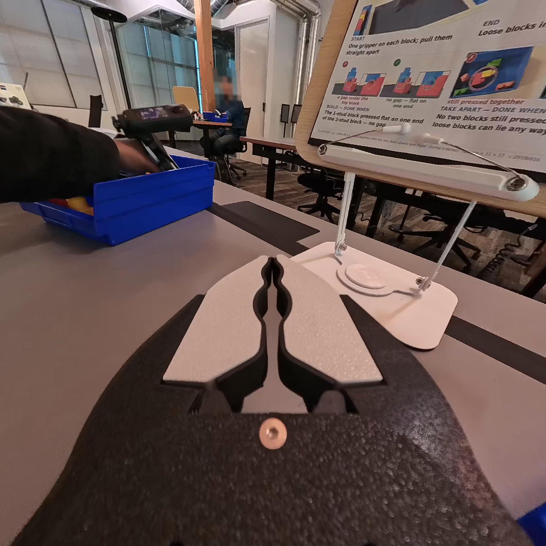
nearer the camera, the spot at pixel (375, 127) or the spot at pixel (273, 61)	The spot at pixel (375, 127)
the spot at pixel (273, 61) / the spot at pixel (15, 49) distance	534.2 centimeters
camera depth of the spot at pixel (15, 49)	468.6 centimeters
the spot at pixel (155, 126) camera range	40.5 centimeters
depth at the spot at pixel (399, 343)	7.5 centimeters
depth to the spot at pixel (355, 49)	27.3 centimeters
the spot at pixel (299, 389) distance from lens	7.3 centimeters
